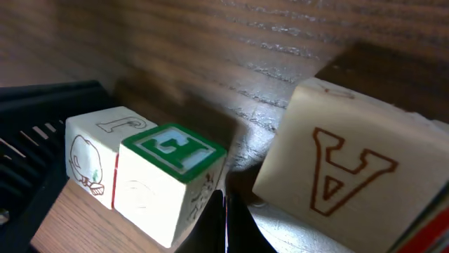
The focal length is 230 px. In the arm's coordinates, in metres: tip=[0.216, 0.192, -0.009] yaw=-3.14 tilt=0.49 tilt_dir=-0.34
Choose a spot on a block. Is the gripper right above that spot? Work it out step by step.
Block: at (337, 175)
Spot straight below the gripper: (228, 201)
Gap right in the picture ≈ 0.039 m
Gap up in the picture ≈ 0.036 m
Picture right, in the arm's axes = (cos(yaw), sin(yaw)) = (cos(-3.14), sin(-3.14)) = (-1.000, -0.002)
Picture up, in the arm's axes = (-sin(yaw), cos(yaw)) = (0.002, -1.000)
Move = gap right × picture right + gap up × picture up = 0.039 × (-1.000, -0.002) + 0.036 × (0.002, -1.000) = (-0.039, -0.036) m
Target = tip + move = (0.216, 0.192) + (-0.039, -0.036) = (0.177, 0.156) m
Length of the move = √((-0.039)² + (-0.036)²) = 0.053 m
Lined up (within 0.02 m)? 0.053 ≥ 0.02, so no
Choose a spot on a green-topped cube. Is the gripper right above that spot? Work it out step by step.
Green-topped cube: at (168, 178)
Spot straight below the gripper: (228, 201)
Gap right in the picture ≈ -0.006 m
Gap up in the picture ≈ 0.024 m
Picture right, in the arm's axes = (cos(yaw), sin(yaw)) = (cos(-3.14), sin(-3.14)) = (-1.000, -0.002)
Picture up, in the arm's axes = (-sin(yaw), cos(yaw)) = (0.002, -1.000)
Move = gap right × picture right + gap up × picture up = -0.006 × (-1.000, -0.002) + 0.024 × (0.002, -1.000) = (0.006, -0.024) m
Target = tip + move = (0.216, 0.192) + (0.006, -0.024) = (0.222, 0.168) m
Length of the move = √(0.006² + (-0.024)²) = 0.025 m
Lined up (within 0.02 m)? 0.025 ≥ 0.02, so no
